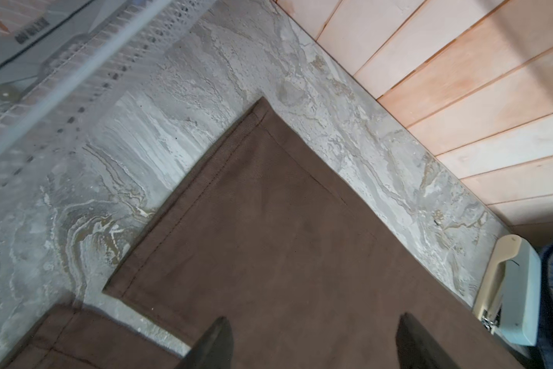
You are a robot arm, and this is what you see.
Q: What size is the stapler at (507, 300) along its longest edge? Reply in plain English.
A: Looks like 14.8 cm.
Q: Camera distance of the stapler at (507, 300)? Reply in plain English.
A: 35.7 cm or so.
